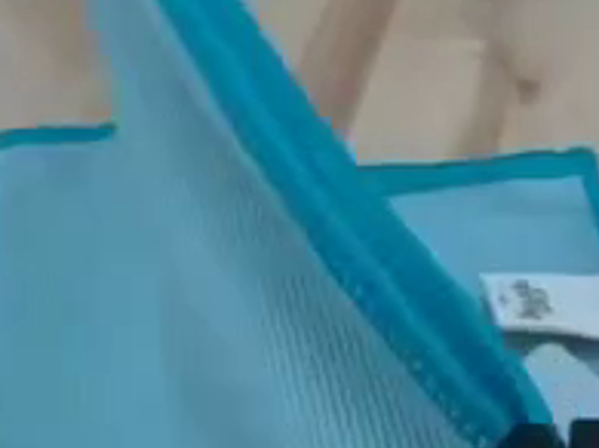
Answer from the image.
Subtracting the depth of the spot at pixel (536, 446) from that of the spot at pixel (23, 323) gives 167mm.
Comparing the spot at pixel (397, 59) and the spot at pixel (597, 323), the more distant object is the spot at pixel (397, 59).
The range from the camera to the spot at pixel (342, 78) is 339mm.
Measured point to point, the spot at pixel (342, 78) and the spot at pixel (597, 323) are 135mm apart.
